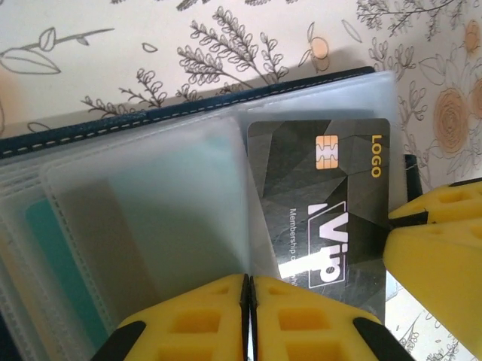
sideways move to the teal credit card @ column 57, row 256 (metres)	0.051 to the left
